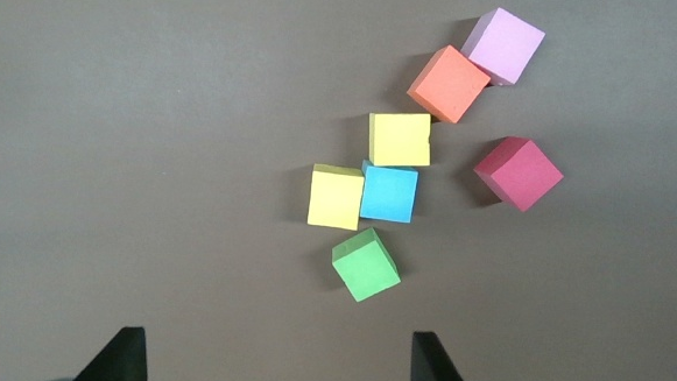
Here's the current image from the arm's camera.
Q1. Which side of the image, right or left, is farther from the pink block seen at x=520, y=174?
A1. left

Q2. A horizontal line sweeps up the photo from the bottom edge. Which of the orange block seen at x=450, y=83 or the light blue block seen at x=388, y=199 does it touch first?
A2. the light blue block

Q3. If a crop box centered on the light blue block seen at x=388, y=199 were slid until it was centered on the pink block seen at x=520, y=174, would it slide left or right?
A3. right

